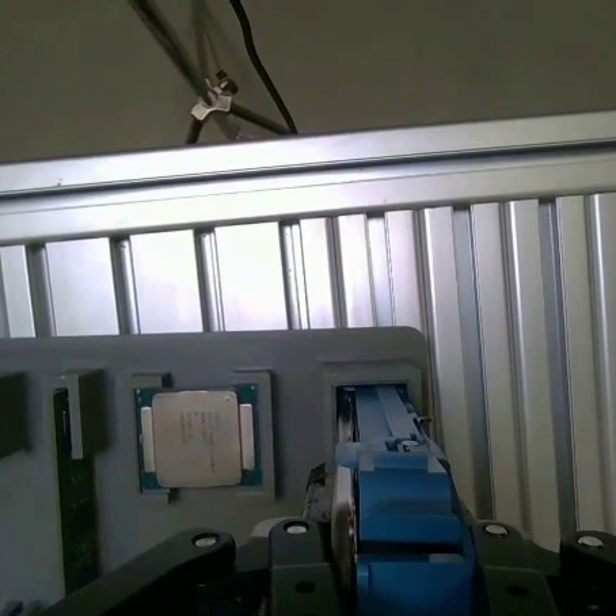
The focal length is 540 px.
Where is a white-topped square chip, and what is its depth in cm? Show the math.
Location: (194, 437)
Edge pixels: (193, 391), (198, 488)
Span in the image = √((198 − 193)² + (488 − 391)²) = 97 px
True span ≈ 4.2 cm
Distance = focal length × true span ÷ span in the image = 540 × 4.2 ÷ 97 = 23.4 cm
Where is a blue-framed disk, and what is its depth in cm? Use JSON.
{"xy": [398, 514], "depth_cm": 11.0}
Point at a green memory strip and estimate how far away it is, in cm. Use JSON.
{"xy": [78, 502], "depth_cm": 23.1}
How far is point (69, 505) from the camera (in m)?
0.22
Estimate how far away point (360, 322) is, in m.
0.25
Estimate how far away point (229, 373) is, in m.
0.24
